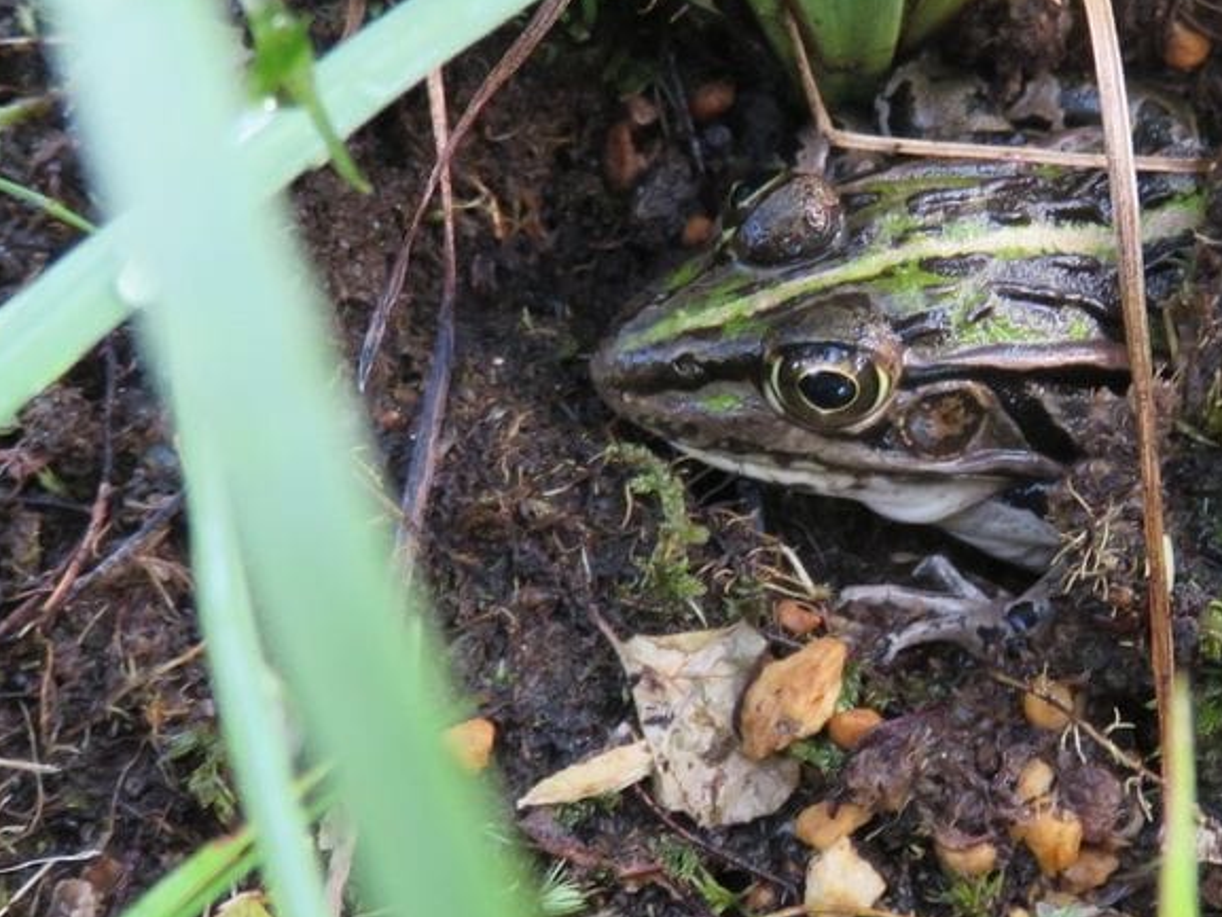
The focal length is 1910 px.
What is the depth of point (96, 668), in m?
0.125
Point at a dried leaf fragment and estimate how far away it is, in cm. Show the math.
Position in the image: (702, 725)
Edges: (670, 636), (738, 822)
Size in the image = sqrt((738 - 670)^2 + (822 - 636)^2) = 198 px
True size: about 1.3 cm
Depth = focal length * true size / size in the image = 1910 * 1.3 / 198 = 12.5 cm
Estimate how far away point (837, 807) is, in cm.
12.6
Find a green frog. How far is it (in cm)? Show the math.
Position in the image: (903, 335)
Edges: (613, 407), (1182, 255)
Size in the image = sqrt((1182 - 613)^2 + (407 - 255)^2) = 589 px
True size: about 4.4 cm
Depth = focal length * true size / size in the image = 1910 * 4.4 / 589 = 14.3 cm
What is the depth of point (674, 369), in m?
0.140
